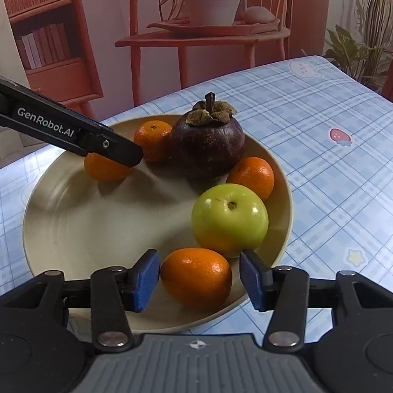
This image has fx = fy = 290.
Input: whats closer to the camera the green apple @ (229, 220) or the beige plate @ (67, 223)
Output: Going with the green apple.
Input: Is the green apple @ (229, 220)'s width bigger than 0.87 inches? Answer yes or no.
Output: Yes
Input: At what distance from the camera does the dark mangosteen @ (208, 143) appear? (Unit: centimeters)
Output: Approximately 20.0 centimeters.
